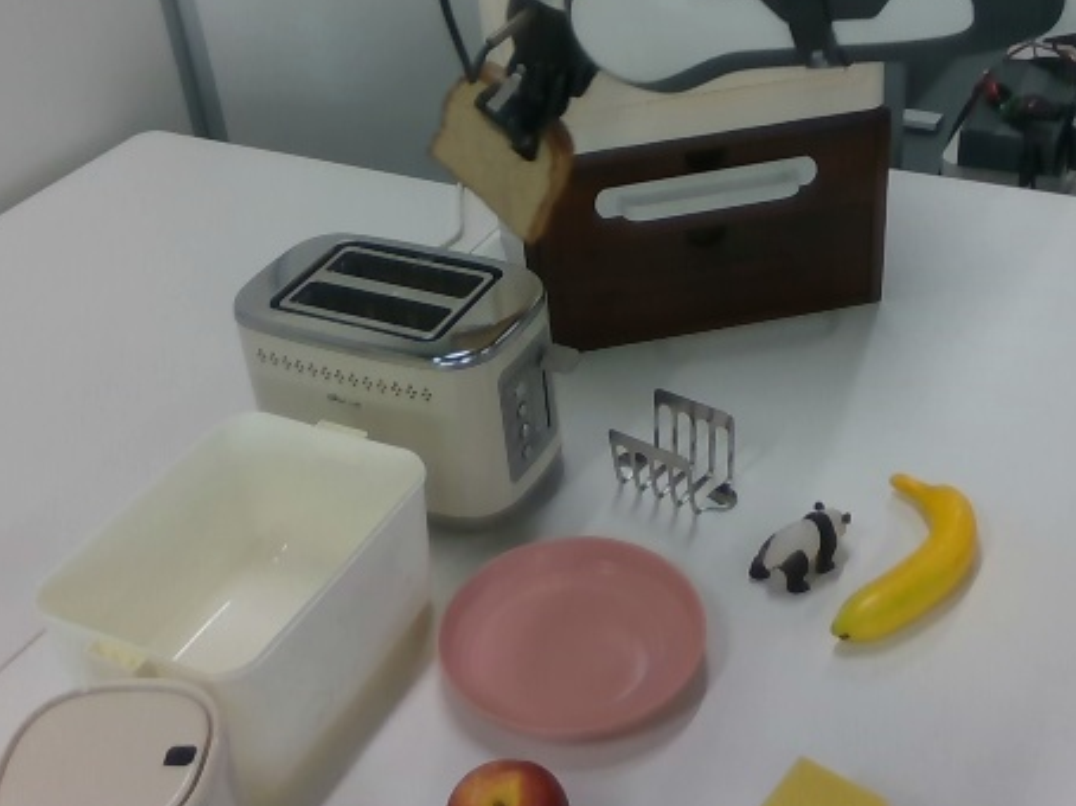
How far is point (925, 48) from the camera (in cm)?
68.6
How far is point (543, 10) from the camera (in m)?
0.915
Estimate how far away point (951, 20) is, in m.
0.667
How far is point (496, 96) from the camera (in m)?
0.959
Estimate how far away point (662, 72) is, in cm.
75.6
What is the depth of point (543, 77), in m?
0.964
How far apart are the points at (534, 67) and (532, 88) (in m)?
0.021
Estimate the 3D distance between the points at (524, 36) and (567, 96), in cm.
9.1
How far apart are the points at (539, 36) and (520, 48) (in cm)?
2.3
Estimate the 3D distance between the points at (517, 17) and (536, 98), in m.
0.083
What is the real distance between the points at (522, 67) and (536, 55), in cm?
2.1
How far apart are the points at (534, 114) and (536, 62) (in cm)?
6.8
